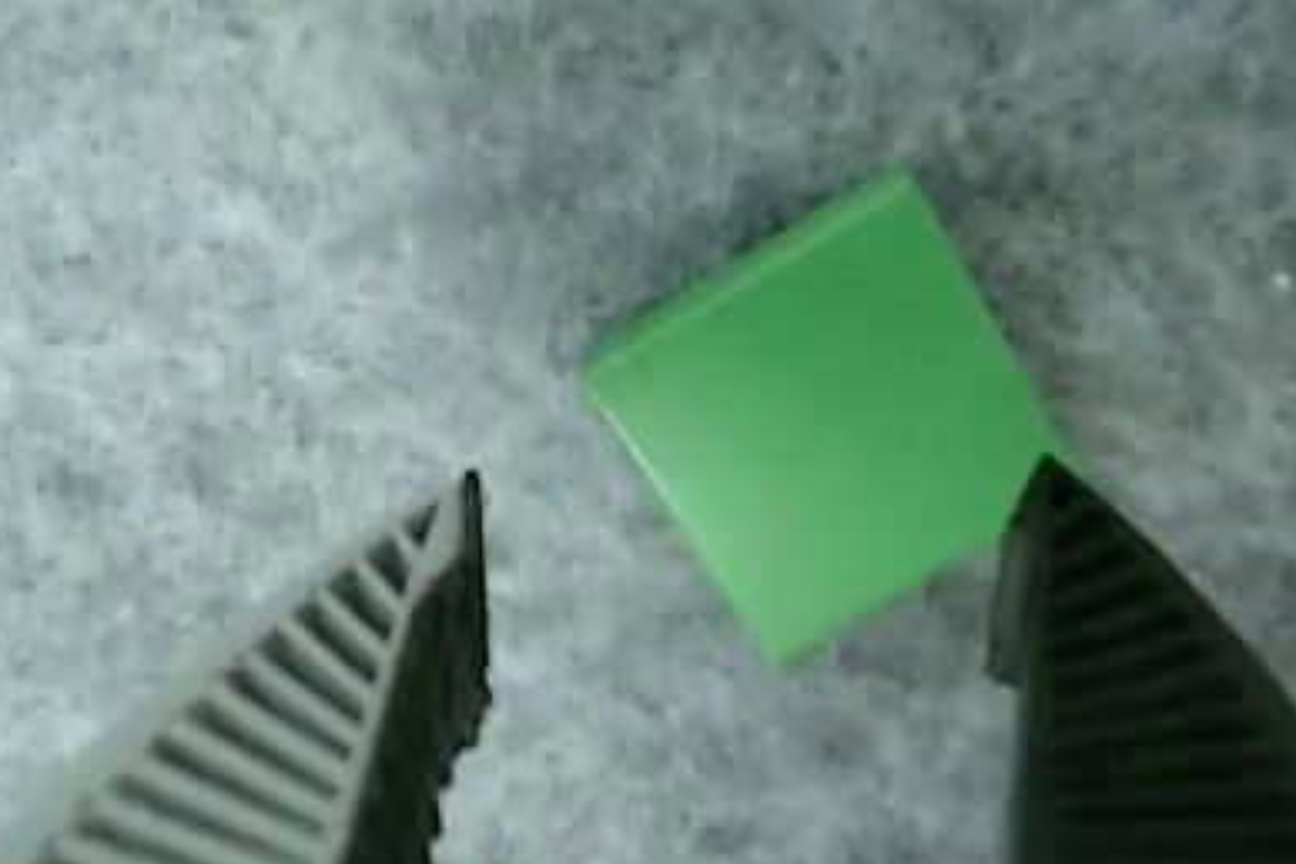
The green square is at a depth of 14.0 cm.
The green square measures 3.5 cm across.
